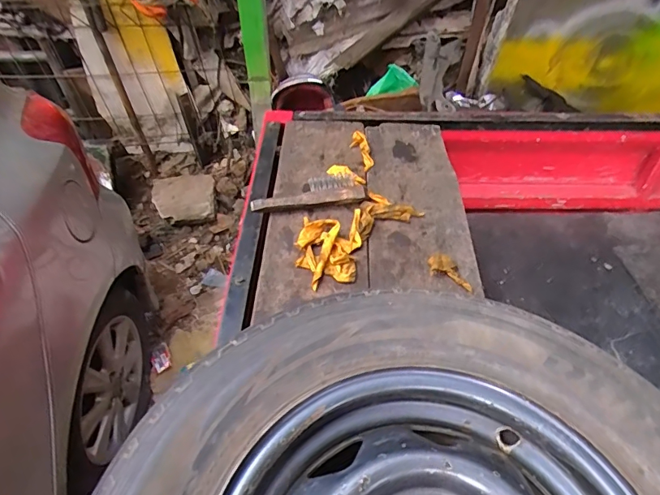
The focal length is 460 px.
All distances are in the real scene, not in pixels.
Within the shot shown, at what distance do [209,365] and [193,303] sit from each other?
1361 mm

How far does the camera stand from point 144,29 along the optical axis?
5.368 ft

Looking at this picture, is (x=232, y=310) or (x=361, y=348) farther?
(x=232, y=310)

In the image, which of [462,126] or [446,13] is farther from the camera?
[446,13]

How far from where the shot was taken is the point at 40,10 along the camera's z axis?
1565mm

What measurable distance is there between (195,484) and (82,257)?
3.397ft

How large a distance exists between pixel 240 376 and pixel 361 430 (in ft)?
0.420

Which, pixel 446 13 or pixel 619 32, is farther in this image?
pixel 446 13

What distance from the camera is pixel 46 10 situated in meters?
1.587

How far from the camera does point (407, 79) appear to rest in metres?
1.518

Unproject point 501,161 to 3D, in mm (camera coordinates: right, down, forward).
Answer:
(454, -229, 1221)

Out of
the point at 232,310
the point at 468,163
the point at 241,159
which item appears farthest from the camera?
the point at 241,159

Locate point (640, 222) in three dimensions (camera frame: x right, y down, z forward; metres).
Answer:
(0.818, -0.065, 1.214)

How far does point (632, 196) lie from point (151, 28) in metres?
1.629

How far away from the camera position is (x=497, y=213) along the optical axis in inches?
49.75

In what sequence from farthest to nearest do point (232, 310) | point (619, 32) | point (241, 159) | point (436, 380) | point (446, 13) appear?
1. point (241, 159)
2. point (446, 13)
3. point (619, 32)
4. point (232, 310)
5. point (436, 380)

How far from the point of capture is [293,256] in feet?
2.404

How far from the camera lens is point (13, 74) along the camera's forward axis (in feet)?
5.708

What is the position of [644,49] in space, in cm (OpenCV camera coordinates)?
(105.0, -66.3, 153.7)

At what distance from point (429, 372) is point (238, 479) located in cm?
19.4

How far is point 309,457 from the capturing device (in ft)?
1.397

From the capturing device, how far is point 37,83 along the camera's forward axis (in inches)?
70.72

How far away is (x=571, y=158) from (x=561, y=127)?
133mm
